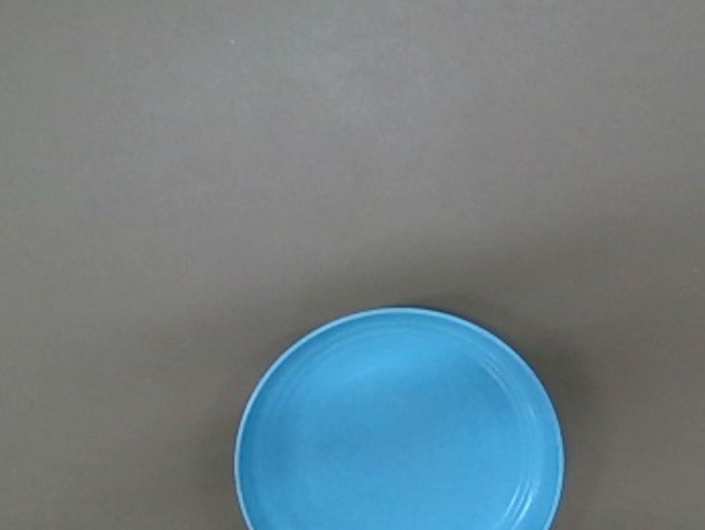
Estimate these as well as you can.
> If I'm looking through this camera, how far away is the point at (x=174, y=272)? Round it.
49 cm.
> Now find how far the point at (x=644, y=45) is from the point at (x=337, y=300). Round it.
24 cm.
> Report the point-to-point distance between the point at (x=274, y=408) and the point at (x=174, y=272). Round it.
10 cm.
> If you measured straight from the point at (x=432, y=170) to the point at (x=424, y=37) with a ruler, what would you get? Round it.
8 cm.
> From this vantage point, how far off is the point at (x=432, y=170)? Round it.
47 cm.
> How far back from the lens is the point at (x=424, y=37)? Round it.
46 cm.
